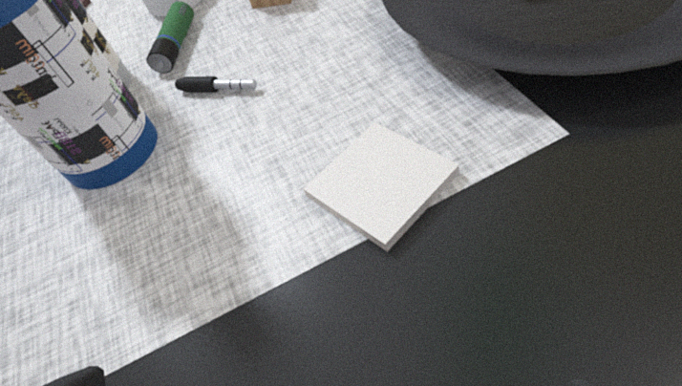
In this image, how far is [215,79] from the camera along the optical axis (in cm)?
32.6

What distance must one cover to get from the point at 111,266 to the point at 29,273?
0.160 ft

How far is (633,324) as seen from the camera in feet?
0.604

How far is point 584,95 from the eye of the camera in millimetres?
258

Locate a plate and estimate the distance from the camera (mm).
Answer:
(571, 23), 289 mm

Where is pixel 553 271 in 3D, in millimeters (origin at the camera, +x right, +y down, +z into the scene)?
(89, 33, 204)

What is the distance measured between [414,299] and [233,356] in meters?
0.081

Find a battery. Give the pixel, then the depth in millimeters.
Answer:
(170, 37), 357 millimeters

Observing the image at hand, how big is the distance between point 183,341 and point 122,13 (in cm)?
32.6

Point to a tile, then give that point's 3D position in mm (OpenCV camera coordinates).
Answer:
(382, 184), at (21, -4, 243)

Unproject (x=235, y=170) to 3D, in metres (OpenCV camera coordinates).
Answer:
(-0.060, -0.013, 0.282)

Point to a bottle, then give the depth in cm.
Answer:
(44, 71), 24.0 cm

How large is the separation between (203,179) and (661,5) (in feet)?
0.932

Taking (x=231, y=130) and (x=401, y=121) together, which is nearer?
(x=401, y=121)

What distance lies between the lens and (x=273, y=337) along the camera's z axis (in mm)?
214

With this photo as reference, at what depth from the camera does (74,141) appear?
0.269 m

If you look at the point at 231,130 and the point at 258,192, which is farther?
the point at 231,130

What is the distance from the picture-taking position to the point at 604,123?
0.244m

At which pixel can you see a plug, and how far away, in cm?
(212, 84), 32.5 cm

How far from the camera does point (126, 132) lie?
11.28 inches

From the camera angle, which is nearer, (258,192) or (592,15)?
(258,192)

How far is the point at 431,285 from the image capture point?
0.697 ft
